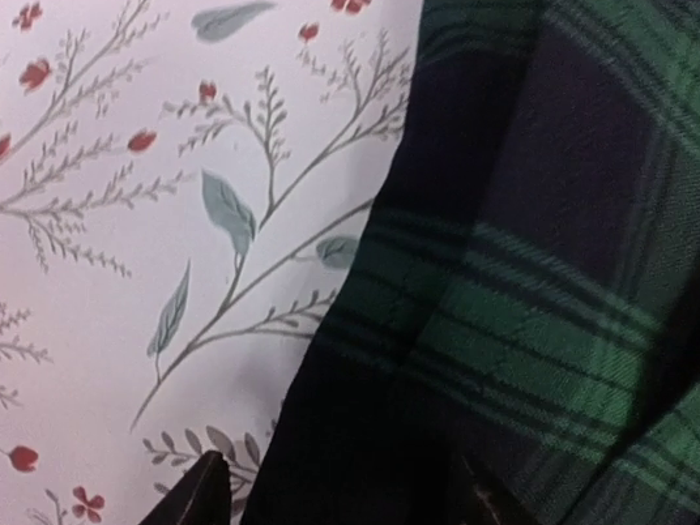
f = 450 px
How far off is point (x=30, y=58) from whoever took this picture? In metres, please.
Around 0.13 metres.
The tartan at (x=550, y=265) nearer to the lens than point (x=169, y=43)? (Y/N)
Y.
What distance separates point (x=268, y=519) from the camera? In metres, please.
Around 0.10 metres.
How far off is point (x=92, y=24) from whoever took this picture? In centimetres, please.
Around 14 centimetres.
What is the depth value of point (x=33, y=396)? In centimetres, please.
Around 11 centimetres.
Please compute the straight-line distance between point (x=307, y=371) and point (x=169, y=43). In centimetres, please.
Around 12 centimetres.
